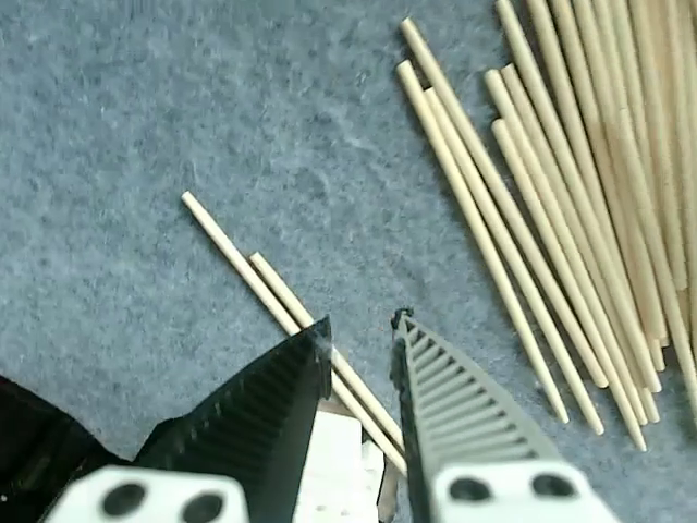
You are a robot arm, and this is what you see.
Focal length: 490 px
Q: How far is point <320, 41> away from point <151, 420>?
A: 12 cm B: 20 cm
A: B
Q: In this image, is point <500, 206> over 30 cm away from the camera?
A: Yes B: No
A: B
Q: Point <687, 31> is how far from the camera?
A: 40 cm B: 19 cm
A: B
